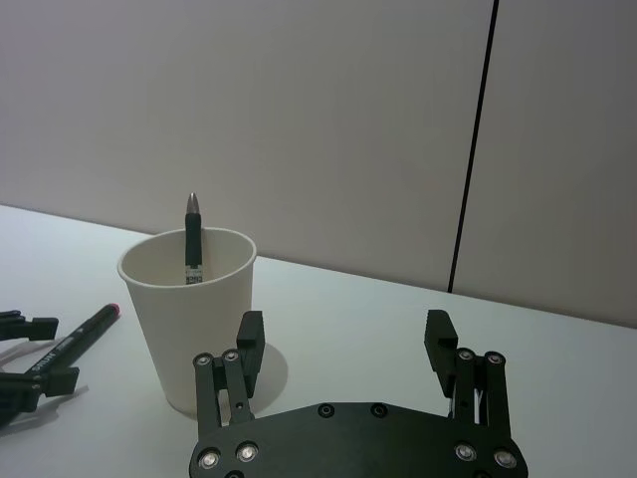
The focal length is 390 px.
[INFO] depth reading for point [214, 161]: 49.0cm
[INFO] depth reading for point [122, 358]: 32.8cm
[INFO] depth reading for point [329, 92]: 40.4cm
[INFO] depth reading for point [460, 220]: 40.8cm
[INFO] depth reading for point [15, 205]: 67.4cm
